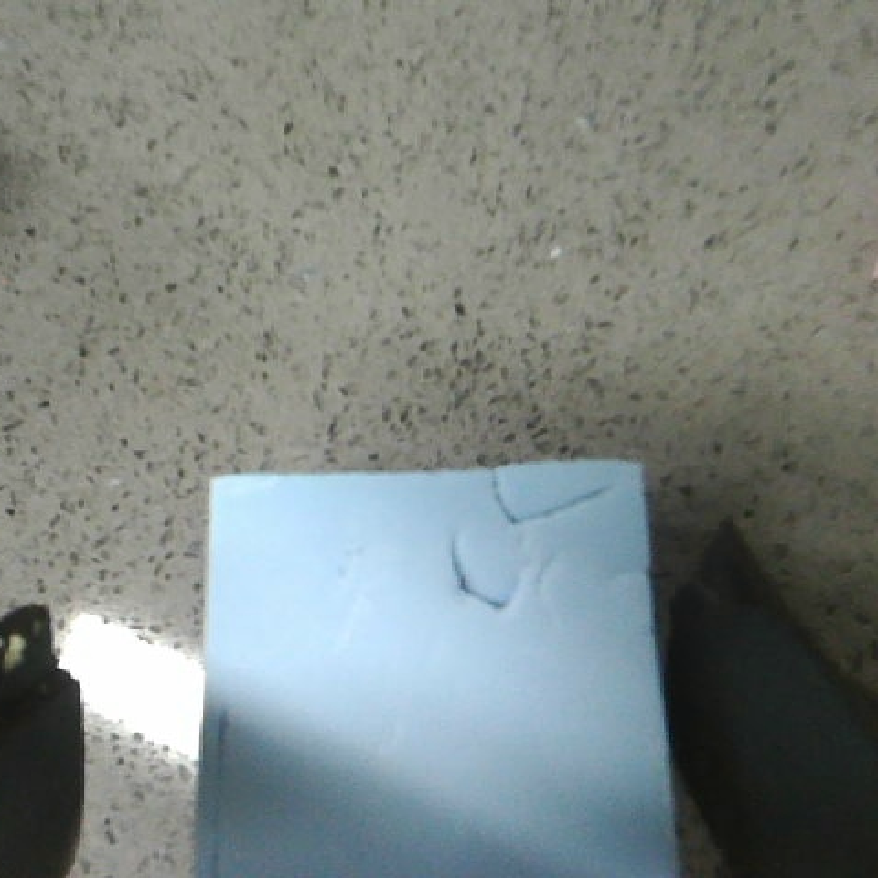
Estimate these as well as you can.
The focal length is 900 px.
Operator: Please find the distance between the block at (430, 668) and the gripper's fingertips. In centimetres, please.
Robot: Around 0.8 centimetres.
